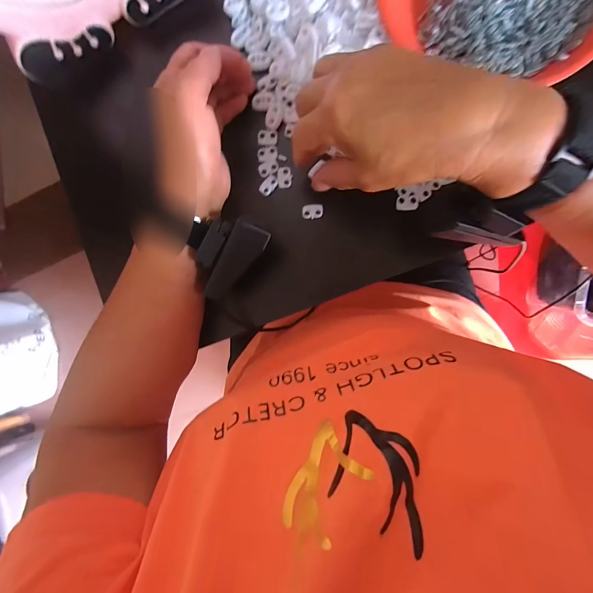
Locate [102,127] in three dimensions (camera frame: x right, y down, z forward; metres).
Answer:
(-0.213, -0.186, 0.330)

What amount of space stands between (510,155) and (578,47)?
0.176 meters

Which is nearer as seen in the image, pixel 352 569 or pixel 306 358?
pixel 352 569

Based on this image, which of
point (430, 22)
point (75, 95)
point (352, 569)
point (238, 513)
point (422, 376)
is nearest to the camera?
point (352, 569)

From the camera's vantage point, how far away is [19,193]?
126.2 cm

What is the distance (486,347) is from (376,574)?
16.4 cm

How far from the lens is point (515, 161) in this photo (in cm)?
16.3

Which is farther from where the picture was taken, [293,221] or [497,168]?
[293,221]

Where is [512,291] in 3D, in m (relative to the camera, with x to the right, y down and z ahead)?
(0.396, -0.010, 0.556)

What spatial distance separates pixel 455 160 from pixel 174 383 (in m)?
0.262

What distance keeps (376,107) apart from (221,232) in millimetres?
132

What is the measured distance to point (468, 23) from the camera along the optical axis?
25.1cm

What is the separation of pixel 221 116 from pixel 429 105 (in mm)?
194

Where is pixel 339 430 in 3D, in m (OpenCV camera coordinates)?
(0.025, 0.079, 0.179)

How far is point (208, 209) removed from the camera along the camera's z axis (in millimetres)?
238

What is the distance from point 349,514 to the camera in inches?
5.47

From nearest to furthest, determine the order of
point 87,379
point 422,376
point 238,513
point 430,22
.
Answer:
point 238,513 → point 422,376 → point 87,379 → point 430,22

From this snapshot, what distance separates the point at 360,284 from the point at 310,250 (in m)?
0.060

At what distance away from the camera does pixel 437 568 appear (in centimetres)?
13.3

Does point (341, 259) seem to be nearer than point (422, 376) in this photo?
No

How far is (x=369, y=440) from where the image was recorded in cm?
16.2

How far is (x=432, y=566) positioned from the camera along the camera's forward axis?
0.441 feet

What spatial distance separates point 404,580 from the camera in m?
0.131
